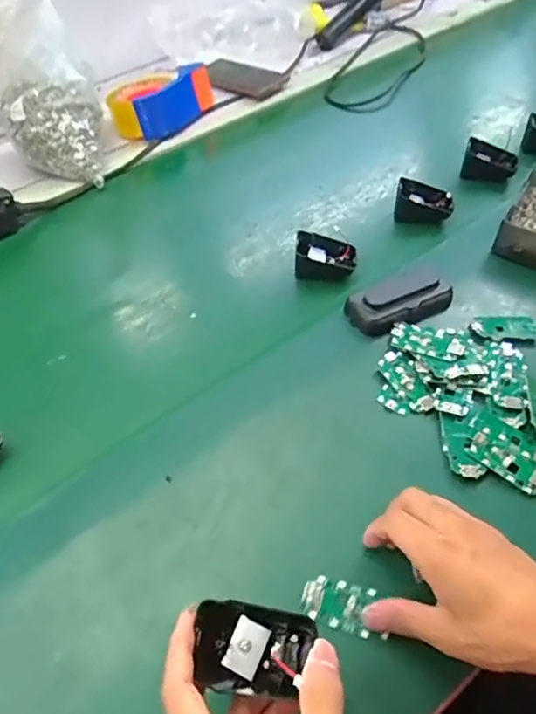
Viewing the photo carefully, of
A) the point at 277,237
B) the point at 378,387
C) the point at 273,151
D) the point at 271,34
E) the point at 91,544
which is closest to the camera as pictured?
the point at 91,544

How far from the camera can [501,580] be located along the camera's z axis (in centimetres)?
32.4

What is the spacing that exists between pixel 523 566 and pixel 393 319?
0.842ft

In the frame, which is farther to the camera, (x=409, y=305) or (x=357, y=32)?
(x=357, y=32)

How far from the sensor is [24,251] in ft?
2.289

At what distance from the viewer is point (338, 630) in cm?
37.8

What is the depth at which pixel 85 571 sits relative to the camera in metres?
0.409

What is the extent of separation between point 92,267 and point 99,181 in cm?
11.8

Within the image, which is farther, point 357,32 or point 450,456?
point 357,32

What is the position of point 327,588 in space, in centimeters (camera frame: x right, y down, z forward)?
(4.3, 16.8, 39.4)

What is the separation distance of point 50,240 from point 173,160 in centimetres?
22.2

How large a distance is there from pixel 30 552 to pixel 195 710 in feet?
0.833

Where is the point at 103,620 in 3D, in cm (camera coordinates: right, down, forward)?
(-11.8, 18.9, 38.9)

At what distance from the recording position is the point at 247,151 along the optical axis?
88.1 centimetres

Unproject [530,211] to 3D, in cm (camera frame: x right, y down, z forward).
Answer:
(30.2, -16.7, 62.4)

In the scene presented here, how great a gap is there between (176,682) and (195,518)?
6.54 inches

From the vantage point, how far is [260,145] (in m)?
0.888

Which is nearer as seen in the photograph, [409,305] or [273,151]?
[409,305]

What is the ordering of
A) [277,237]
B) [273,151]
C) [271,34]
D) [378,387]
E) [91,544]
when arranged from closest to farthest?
1. [91,544]
2. [378,387]
3. [277,237]
4. [273,151]
5. [271,34]

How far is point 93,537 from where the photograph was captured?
42.6cm

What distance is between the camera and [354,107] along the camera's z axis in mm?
897

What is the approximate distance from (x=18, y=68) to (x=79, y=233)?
24.8 centimetres

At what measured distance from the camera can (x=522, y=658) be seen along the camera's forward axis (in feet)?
0.998
